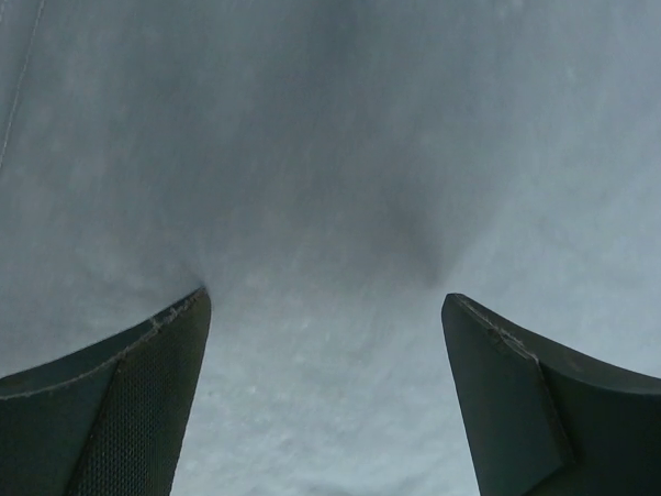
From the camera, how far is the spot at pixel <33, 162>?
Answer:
roughly 11.6 cm
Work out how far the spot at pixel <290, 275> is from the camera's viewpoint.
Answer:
roughly 15.5 cm
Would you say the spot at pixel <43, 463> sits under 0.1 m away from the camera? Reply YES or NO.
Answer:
YES
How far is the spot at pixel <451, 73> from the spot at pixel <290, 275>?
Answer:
roughly 8.4 cm
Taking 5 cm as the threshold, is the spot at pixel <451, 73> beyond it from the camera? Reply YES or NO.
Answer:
YES
